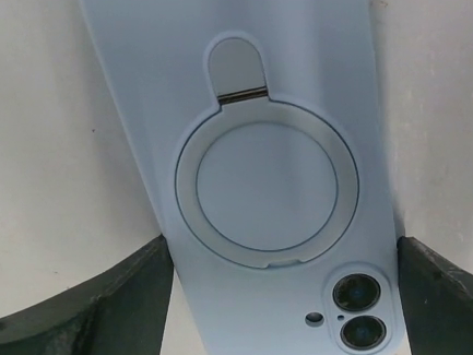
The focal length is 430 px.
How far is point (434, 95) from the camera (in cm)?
13.0
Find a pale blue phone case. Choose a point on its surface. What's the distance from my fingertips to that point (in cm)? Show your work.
Where the fingertips would meet: at (287, 247), depth ≈ 14.9 cm
Pale blue phone case: at (267, 150), depth ≈ 12.6 cm
Ahead = object depth - fingertip depth = 12.6 - 14.9 = -2.3 cm
Right of the fingertips ≈ -0.6 cm
Down from the fingertips ≈ -3.1 cm
Distance = √(ahead² + right² + down²) = √((-2.3)² + (-0.6)² + (-3.1)²) = 3.9 cm
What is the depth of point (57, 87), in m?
0.130
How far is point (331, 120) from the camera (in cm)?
12.4
